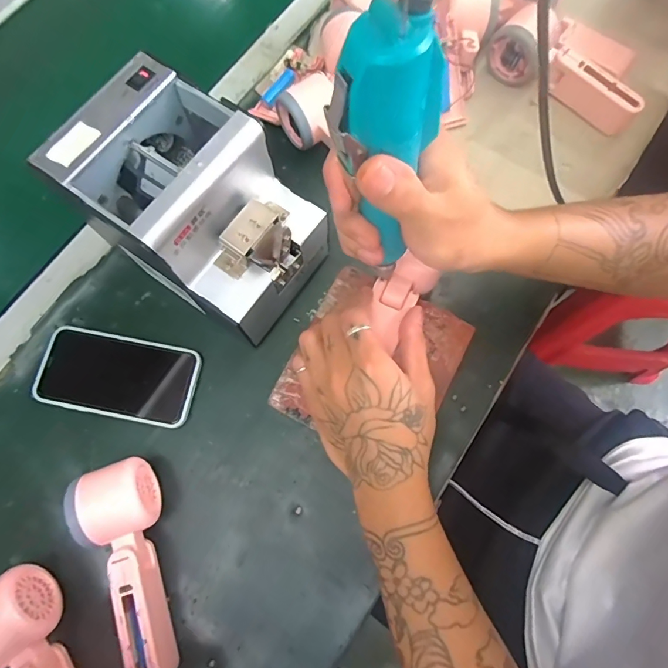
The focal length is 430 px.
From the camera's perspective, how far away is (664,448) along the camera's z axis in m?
0.471

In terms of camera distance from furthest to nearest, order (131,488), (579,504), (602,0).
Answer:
(602,0) → (579,504) → (131,488)

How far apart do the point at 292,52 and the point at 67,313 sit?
382 millimetres

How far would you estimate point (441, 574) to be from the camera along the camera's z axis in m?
0.291

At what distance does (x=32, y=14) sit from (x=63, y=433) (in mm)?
630

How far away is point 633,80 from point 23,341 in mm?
715

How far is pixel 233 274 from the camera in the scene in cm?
34.7

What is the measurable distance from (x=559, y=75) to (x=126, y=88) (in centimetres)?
42.6

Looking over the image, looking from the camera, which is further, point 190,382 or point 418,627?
point 190,382

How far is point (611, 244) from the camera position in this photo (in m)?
0.302

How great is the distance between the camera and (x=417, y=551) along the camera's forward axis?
29.0 cm

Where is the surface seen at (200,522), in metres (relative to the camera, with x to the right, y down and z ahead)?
(-0.117, 0.165, 0.372)

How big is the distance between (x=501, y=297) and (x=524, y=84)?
0.257 m

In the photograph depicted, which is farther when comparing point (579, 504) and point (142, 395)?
point (579, 504)

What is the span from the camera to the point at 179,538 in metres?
0.367

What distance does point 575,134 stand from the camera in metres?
0.464

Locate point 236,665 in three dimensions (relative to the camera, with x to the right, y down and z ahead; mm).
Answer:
(-80, 271, 349)

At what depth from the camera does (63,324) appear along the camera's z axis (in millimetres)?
414

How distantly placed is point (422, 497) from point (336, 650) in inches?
6.01

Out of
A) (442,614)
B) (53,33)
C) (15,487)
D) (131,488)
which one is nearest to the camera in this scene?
(442,614)

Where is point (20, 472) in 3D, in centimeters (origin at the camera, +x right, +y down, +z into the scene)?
(-28.8, 12.7, 39.1)

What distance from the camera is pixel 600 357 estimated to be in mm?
985

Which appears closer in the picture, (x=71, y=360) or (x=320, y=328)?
(x=320, y=328)
